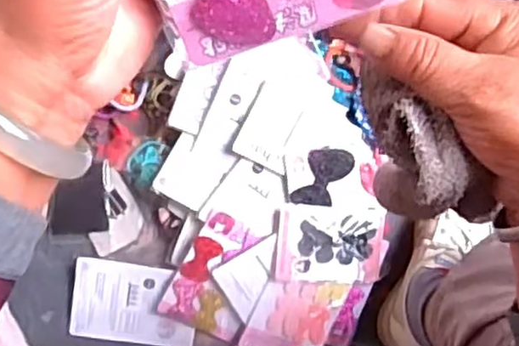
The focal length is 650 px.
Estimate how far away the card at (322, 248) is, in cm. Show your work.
Opposite edges: (276, 243), (384, 243)
Physical span ≈ 12.6 cm
Span in the image = 384 - 276 = 108 px
Depth = focal length × physical span / span in the image = 650 × 12.6 / 108 = 75.8 cm
